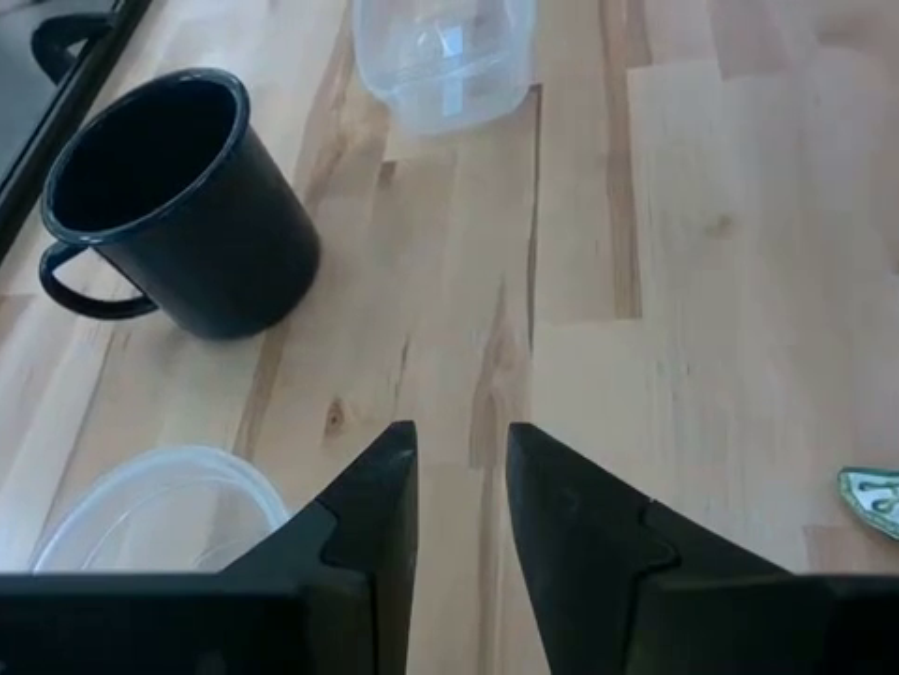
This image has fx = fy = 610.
From the fingertips, the distance to the side handle at (100,306) comes to 0.259 metres.
